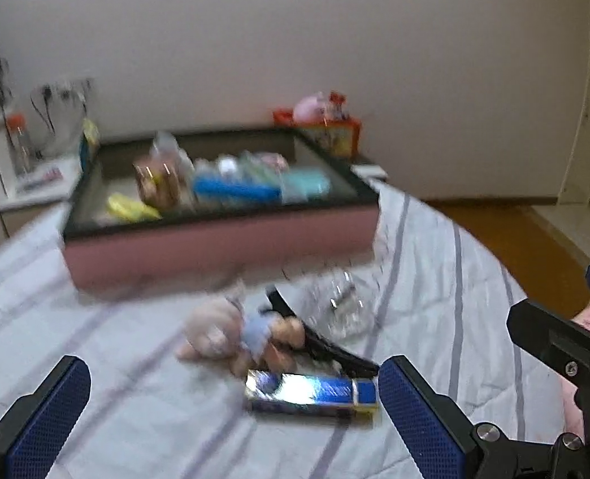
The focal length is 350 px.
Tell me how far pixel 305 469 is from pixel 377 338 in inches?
4.42

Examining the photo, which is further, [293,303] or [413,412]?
[293,303]

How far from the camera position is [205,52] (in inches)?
47.43

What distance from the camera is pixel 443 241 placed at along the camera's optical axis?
35.7 cm

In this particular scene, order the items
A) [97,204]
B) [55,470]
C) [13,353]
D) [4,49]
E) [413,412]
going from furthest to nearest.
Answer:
[4,49]
[97,204]
[13,353]
[55,470]
[413,412]

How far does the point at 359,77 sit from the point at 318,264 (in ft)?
4.66

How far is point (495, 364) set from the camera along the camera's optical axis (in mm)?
221

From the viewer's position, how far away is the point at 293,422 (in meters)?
0.18

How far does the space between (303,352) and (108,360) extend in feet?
0.43

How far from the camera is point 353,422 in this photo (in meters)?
0.18

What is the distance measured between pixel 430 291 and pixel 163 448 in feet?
0.79

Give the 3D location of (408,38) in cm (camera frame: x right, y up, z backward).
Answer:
(58.9, 96.2, -142.9)

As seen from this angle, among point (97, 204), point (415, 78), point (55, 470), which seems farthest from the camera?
point (415, 78)

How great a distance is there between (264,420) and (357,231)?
19.5 cm

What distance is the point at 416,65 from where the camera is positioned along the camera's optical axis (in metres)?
1.52

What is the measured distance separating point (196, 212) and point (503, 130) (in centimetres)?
232.1

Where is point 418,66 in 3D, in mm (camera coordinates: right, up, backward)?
(653, 860, -1525)

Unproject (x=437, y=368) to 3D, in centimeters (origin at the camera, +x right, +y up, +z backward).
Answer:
(10.3, -8.7, -22.0)

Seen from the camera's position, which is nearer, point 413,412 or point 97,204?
point 413,412

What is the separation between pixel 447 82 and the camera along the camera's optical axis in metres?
1.62

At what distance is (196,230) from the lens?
10.39 inches

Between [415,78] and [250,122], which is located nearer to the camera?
[250,122]

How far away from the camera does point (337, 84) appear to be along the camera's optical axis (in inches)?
57.50
